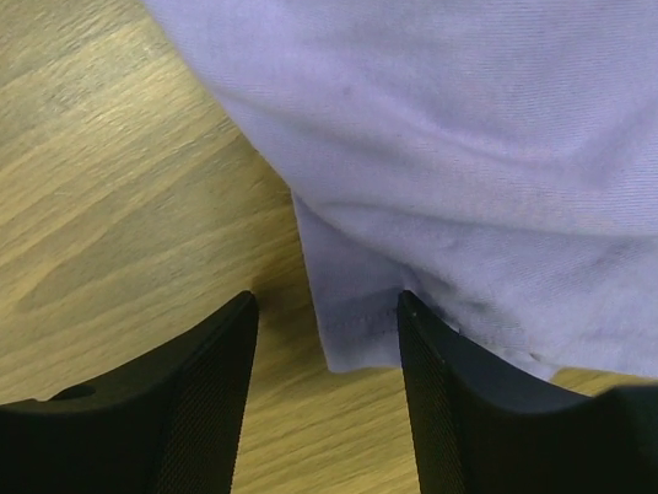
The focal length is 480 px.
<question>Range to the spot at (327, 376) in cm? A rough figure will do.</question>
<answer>17 cm</answer>
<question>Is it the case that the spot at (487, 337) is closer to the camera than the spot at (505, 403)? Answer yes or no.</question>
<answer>no</answer>
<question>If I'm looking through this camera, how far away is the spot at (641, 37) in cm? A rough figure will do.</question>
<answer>11 cm</answer>
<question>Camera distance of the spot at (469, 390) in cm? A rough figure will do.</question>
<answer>7 cm</answer>
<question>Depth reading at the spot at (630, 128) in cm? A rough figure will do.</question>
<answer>11 cm</answer>
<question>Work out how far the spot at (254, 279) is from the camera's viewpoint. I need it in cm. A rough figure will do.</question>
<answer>15 cm</answer>
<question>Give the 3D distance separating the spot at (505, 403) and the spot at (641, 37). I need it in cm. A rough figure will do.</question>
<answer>10 cm</answer>
